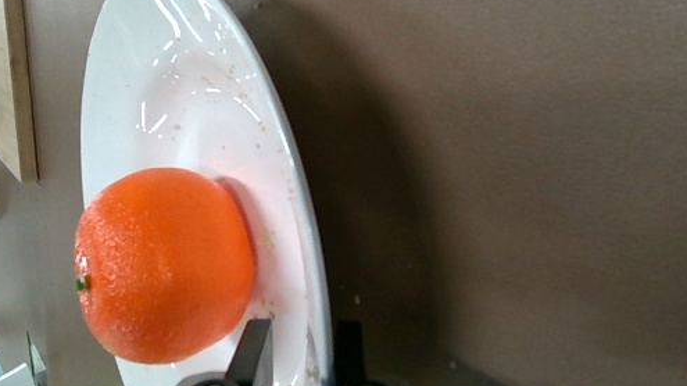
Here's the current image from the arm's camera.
Q1. How much is the width of the orange located at (164, 261)?
A1. about 6.2 cm

